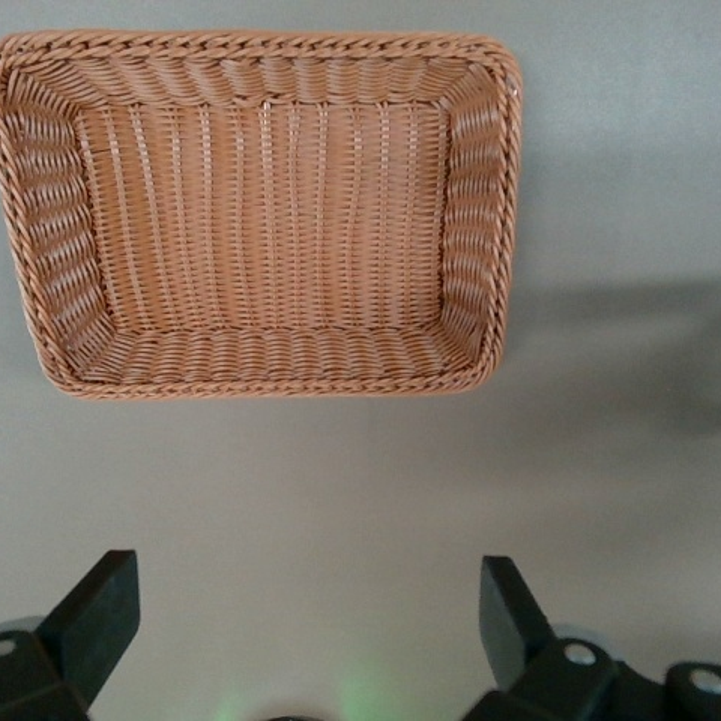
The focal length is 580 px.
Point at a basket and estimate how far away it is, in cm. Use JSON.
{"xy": [250, 214], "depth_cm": 44.8}
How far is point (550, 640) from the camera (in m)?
0.11
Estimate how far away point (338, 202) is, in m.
0.45
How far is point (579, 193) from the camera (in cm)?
46.0
